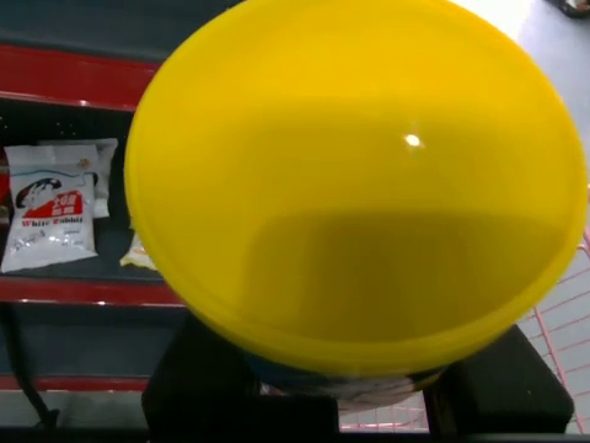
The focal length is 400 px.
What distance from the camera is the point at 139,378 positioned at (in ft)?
2.970

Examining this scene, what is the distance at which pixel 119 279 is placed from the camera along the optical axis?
631 mm

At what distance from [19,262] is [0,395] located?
0.533m

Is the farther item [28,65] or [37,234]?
[37,234]

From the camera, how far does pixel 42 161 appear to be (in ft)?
2.203

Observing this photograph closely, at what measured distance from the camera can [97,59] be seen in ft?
1.028

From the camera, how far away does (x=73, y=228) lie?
0.640 meters

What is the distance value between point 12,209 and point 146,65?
48.1 cm

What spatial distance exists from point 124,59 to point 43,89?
0.068 meters

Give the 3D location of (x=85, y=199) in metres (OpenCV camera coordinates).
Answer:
(-0.344, -0.035, 0.666)

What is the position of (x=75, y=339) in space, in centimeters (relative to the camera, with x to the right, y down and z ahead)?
(-50.1, 27.0, 92.5)

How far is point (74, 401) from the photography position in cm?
94.7

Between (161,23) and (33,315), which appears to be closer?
(161,23)

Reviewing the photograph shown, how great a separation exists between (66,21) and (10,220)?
1.464 feet

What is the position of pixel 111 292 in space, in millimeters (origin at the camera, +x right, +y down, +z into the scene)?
(-290, 113, 641)

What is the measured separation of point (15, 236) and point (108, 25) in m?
0.439

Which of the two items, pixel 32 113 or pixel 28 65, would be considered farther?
pixel 32 113

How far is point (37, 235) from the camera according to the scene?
626 millimetres

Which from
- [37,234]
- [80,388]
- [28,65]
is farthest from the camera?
[80,388]

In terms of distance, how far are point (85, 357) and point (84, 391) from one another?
10.5 cm

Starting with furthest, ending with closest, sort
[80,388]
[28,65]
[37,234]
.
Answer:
1. [80,388]
2. [37,234]
3. [28,65]

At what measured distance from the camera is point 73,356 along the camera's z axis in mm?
907

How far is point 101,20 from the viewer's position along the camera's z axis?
13.34 inches
